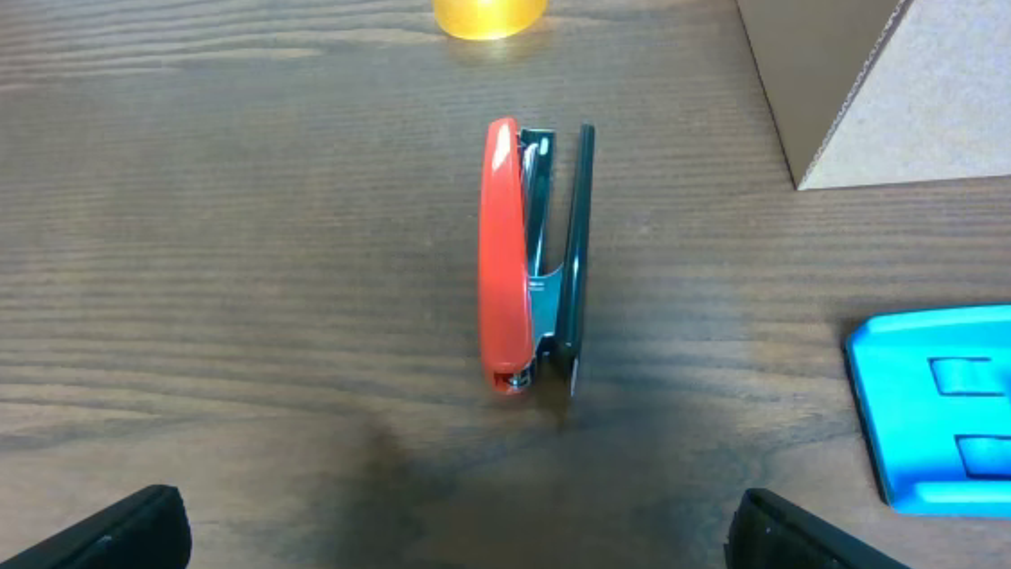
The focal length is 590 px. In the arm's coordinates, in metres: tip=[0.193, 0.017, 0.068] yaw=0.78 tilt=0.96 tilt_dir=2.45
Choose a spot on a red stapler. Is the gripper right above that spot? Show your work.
Red stapler: at (523, 259)
Where the gripper would land: (486, 566)
Gap right in the image ≈ 0.015 m
Gap up in the image ≈ 0.084 m
Image right, in the arm's axes = (cos(yaw), sin(yaw)) = (cos(0.78), sin(0.78)) = (0.711, 0.703)
Image up, in the arm's axes = (-sin(yaw), cos(yaw)) = (-0.703, 0.711)
Move = gap right * image right + gap up * image up = 0.015 * (0.711, 0.703) + 0.084 * (-0.703, 0.711) = (-0.048, 0.070) m
New position = tip + move = (0.193, 0.017) + (-0.048, 0.070) = (0.145, 0.087) m
Distance to move = sqrt((-0.048)^2 + 0.070^2) = 0.085 m
Lined up (within 0.02 m)? 0.085 >= 0.02, so no
